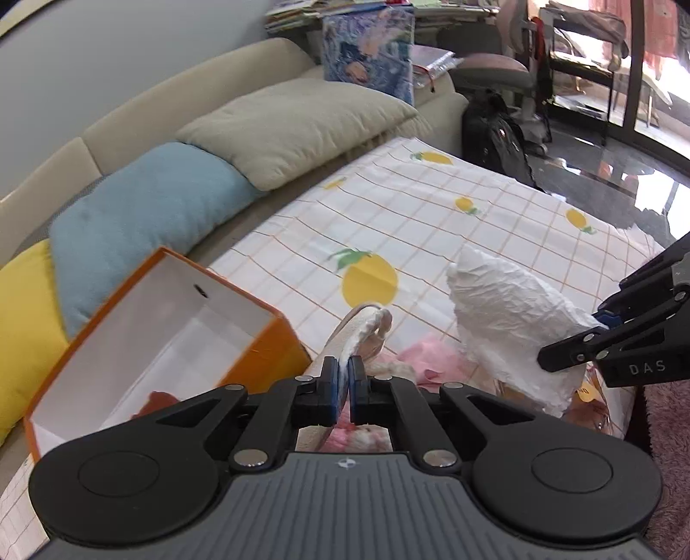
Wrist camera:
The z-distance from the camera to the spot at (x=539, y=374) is 0.183m.
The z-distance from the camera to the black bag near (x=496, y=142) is 0.789m.
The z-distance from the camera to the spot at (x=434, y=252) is 0.413m.
